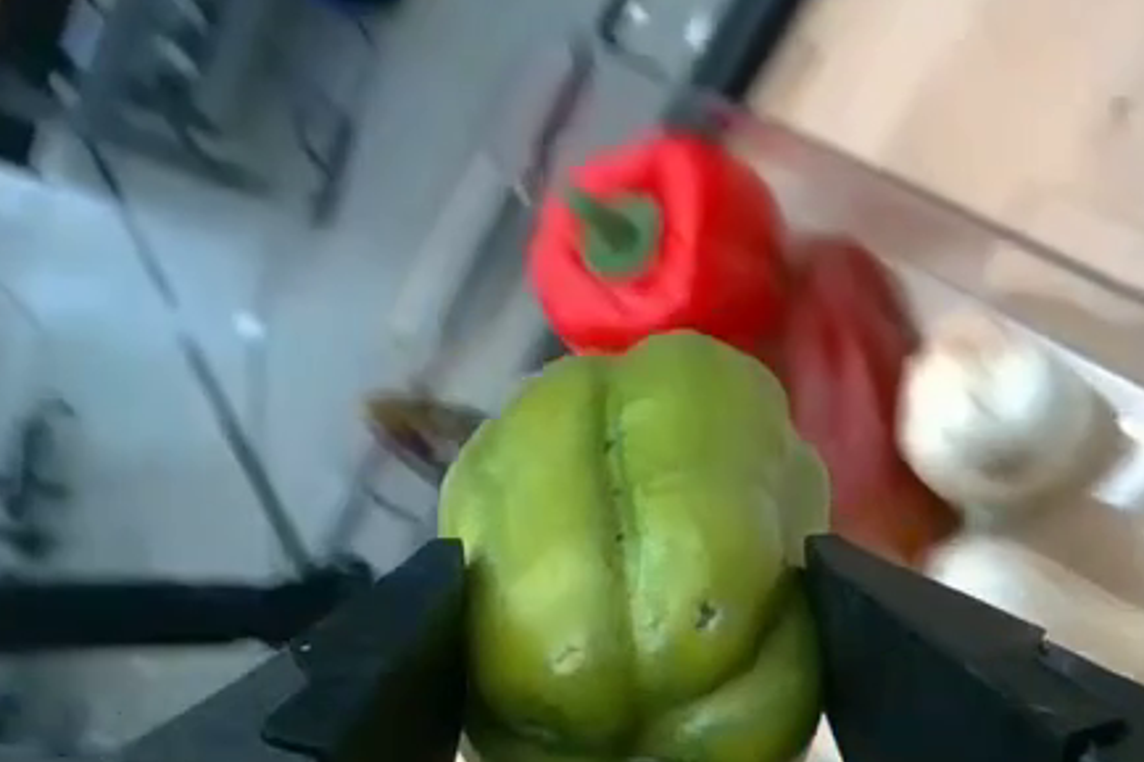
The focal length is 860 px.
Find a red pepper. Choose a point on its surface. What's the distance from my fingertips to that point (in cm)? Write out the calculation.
Where the fingertips would meet: pixel (628, 588), depth ≈ 11.0 cm
Red pepper: pixel (657, 241), depth ≈ 26.8 cm
Forward = object depth − fingertip depth = 26.8 − 11.0 = 15.8 cm
Right of the fingertips ≈ 2.4 cm
Down from the fingertips ≈ -8.1 cm
Distance = √(forward² + right² + down²) = √(15.8² + 2.4² + (-8.1)²) = 17.9 cm
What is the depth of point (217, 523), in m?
2.481
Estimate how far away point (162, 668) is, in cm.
252.4
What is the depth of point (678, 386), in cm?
11.0
